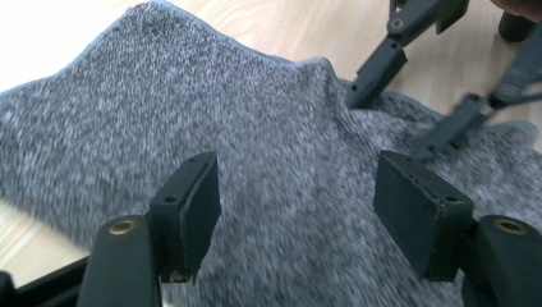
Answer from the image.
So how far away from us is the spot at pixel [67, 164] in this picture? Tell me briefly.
Around 14.2 centimeters.

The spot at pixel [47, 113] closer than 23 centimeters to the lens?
yep

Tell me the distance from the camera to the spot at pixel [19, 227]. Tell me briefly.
I'd estimate 12.9 centimeters.

